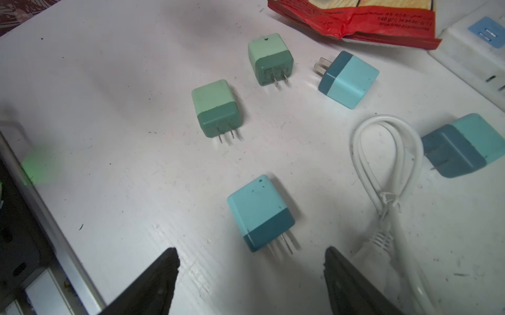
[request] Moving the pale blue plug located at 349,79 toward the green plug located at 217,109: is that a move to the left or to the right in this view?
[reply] left
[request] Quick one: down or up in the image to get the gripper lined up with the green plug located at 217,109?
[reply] up
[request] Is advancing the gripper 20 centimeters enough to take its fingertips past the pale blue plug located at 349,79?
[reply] Yes
